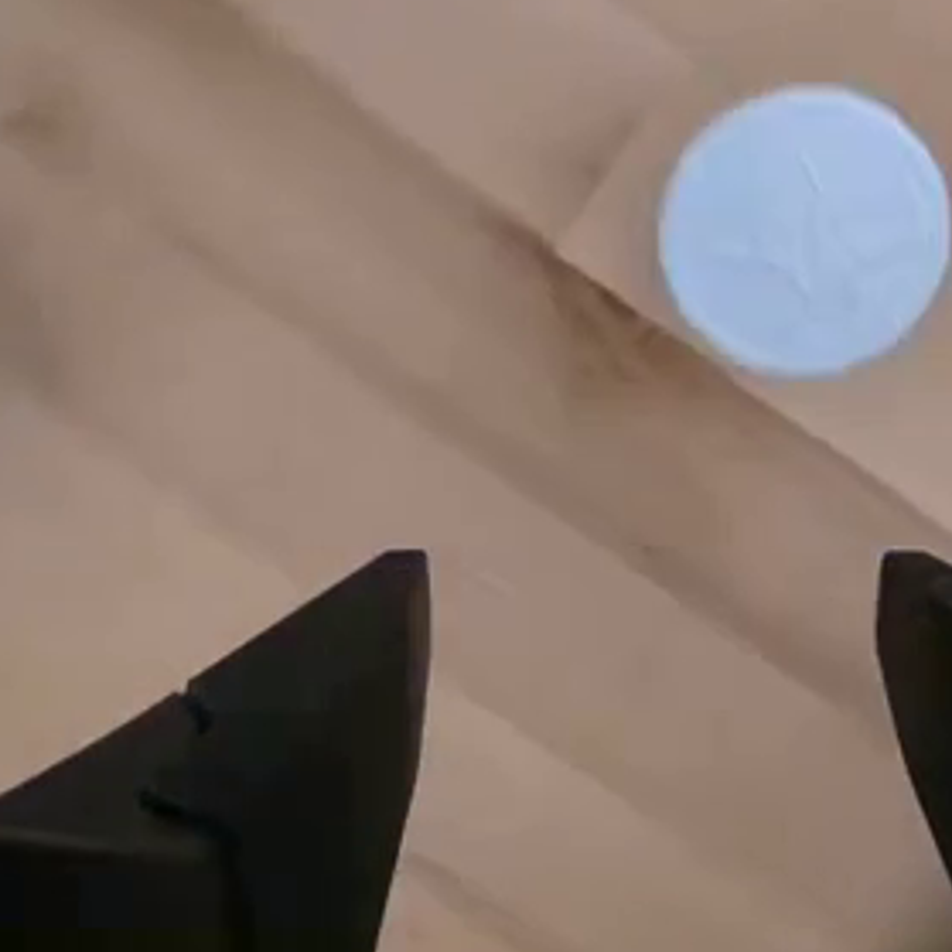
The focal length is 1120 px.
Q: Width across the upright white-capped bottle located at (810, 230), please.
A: 1.5 inches
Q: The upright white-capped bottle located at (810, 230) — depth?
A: 5.7 inches
